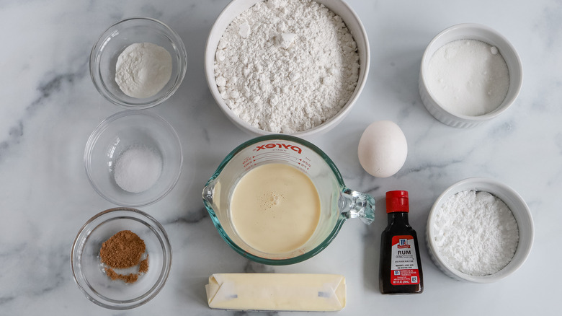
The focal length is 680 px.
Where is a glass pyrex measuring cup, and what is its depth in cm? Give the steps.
Location: (302, 161)
Edges: (207, 182), (374, 207)
Size in the image = √((374 - 207)² + (207 - 182)²) = 169 px
True size ≈ 14.5 cm
Depth = focal length × true size / size in the image = 680 × 14.5 / 169 = 58.3 cm
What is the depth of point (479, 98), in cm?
62.0
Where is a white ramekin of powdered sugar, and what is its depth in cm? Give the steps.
Location: (479, 231)
Edges: (427, 242), (531, 219)
Size in the image = √((531 - 427)² + (242 - 219)²) = 107 px
True size ≈ 9.4 cm
Depth = focal length × true size / size in the image = 680 × 9.4 / 107 = 59.7 cm
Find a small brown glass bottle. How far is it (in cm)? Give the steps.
Location: (399, 249)
Edges: (396, 191), (401, 293)
Size in the image = √((401 - 396)² + (293 - 191)²) = 102 px
True size ≈ 9.1 cm
Depth = focal length × true size / size in the image = 680 × 9.1 / 102 = 60.7 cm
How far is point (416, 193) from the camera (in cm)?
63.2
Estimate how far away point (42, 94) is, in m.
0.656
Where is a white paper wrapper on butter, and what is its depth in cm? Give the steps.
Location: (277, 292)
Edges: (206, 289), (344, 292)
Size in the image = √((344 - 206)² + (292 - 289)²) = 138 px
True size ≈ 12.2 cm
Depth = focal length × true size / size in the image = 680 × 12.2 / 138 = 60.1 cm
